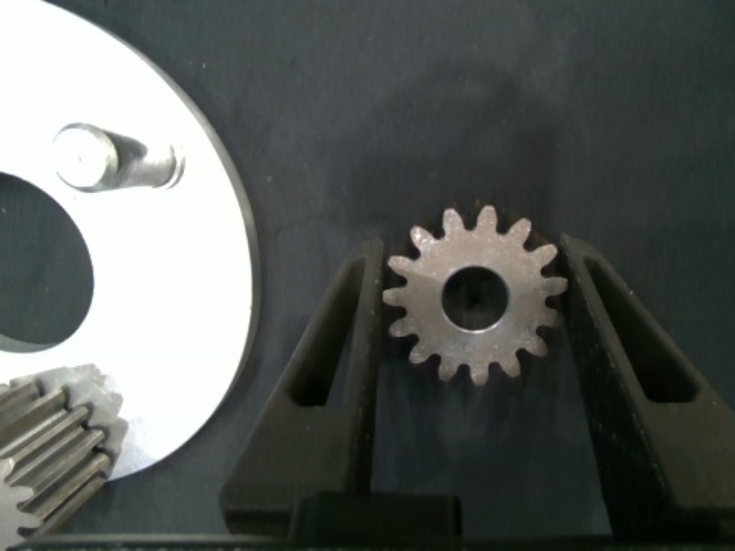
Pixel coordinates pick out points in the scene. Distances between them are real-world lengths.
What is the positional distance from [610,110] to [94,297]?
14.5 centimetres

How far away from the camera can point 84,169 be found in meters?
0.107

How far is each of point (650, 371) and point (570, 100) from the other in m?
0.070

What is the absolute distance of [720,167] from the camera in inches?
4.57

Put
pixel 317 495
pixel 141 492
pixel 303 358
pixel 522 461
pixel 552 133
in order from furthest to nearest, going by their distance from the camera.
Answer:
pixel 141 492 → pixel 522 461 → pixel 552 133 → pixel 303 358 → pixel 317 495

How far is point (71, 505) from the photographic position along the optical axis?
14.3 centimetres

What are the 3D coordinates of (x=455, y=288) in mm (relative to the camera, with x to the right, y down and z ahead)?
(23, 3, 126)

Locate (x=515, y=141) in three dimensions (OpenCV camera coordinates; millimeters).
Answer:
(38, -34, 123)

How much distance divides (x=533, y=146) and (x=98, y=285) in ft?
0.399

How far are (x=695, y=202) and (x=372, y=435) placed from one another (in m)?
0.100

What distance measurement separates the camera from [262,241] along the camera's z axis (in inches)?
5.50

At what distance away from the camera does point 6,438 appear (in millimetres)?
134

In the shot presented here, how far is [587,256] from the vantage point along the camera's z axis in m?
0.107

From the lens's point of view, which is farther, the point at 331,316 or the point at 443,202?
the point at 443,202

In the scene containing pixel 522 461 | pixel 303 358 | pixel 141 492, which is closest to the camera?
pixel 303 358

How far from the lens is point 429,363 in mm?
139

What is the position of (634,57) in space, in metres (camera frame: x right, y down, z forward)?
(0.065, -0.053, 0.114)

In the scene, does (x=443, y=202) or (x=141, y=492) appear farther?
(x=141, y=492)

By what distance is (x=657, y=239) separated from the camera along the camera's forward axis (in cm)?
12.2

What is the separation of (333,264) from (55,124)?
0.254 feet

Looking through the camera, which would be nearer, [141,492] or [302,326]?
[302,326]

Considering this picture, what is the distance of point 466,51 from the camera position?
0.395 feet

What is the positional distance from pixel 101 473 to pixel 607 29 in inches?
7.24
